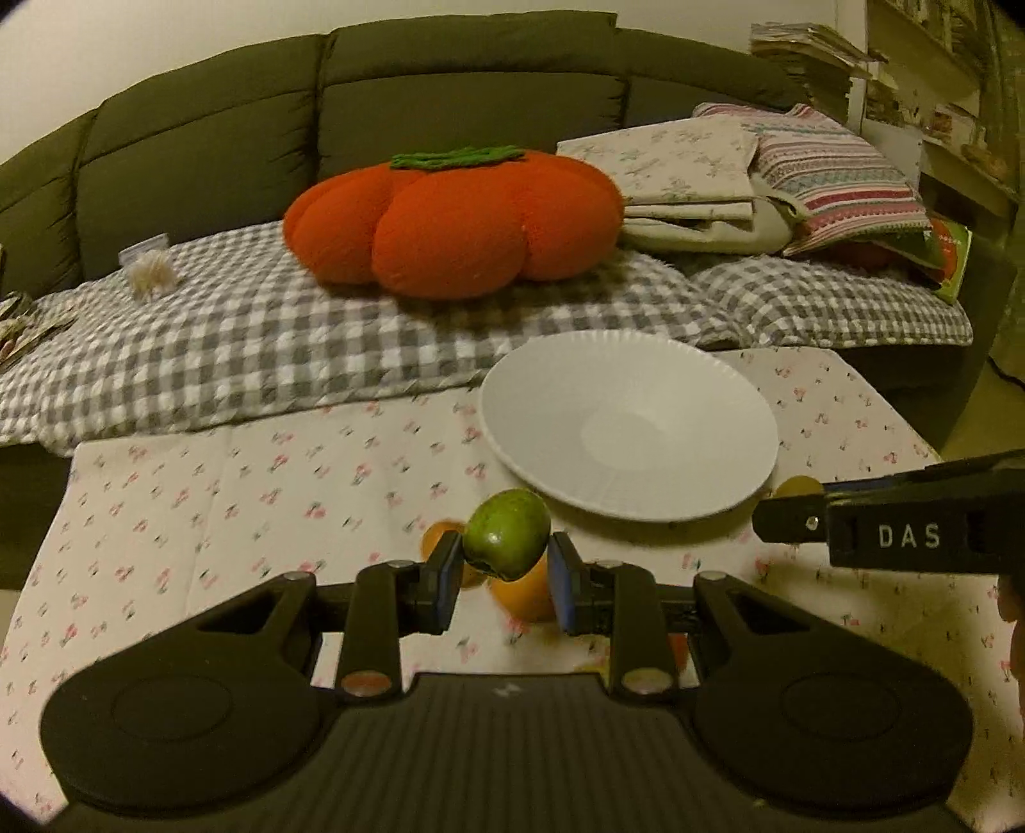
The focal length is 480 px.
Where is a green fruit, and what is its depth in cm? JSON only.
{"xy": [507, 533], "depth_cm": 14.4}
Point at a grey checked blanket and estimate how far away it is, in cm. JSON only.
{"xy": [247, 339], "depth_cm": 37.5}
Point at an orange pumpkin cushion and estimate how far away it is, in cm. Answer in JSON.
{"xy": [446, 232], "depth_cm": 35.5}
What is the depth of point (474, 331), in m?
0.41
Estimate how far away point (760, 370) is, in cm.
40.7
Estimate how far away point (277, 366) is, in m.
0.37
